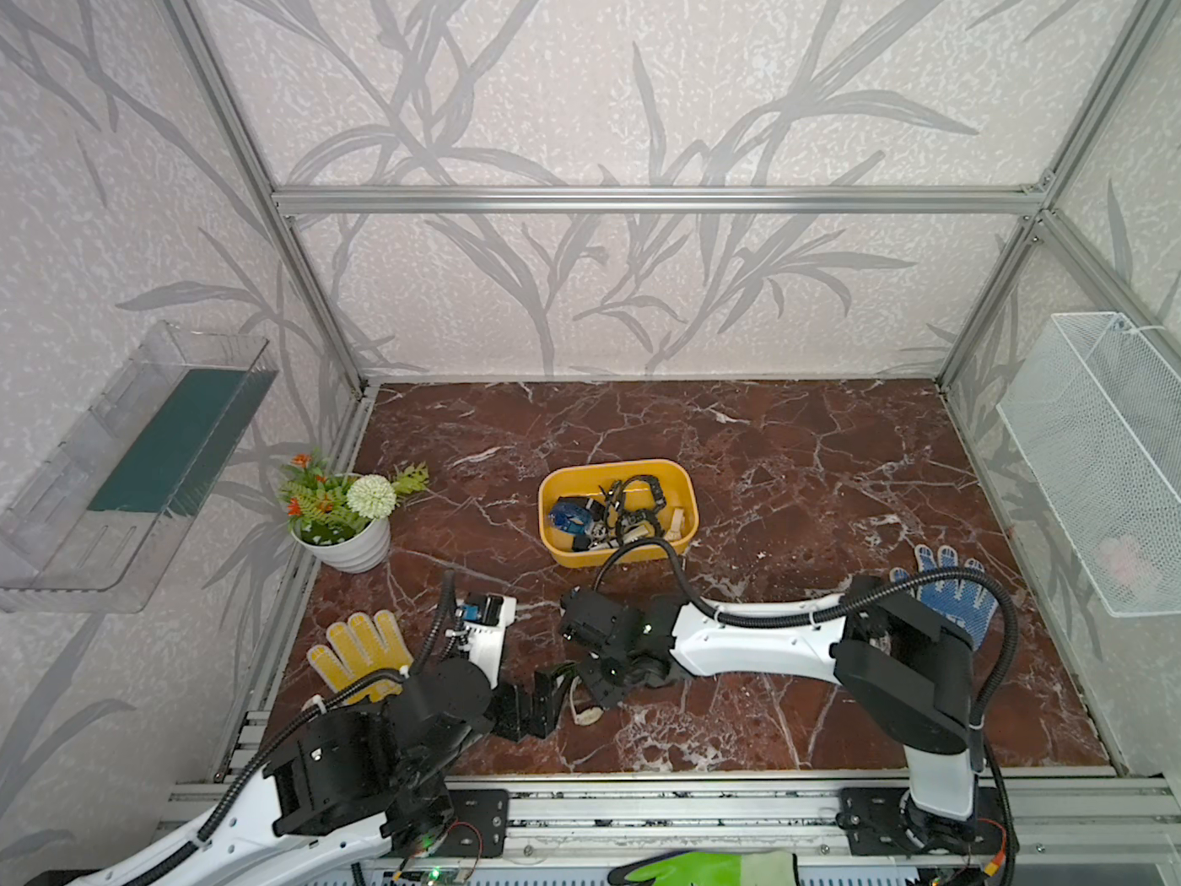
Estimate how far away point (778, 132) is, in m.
0.91
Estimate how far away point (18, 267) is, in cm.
58.4
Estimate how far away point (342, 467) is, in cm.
113.2
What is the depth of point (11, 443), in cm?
57.6
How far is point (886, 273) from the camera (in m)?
1.10
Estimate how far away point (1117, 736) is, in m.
0.86
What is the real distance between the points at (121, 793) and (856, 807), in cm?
85.8
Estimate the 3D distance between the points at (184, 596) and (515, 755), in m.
0.48
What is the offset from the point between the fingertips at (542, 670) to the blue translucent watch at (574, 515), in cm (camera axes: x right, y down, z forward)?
1.6, -15.1, 24.5
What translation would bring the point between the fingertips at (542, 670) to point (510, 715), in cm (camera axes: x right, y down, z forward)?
-1.8, 0.6, -10.4
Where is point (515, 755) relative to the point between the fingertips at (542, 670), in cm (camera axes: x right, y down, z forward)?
-4.6, 13.9, 7.6
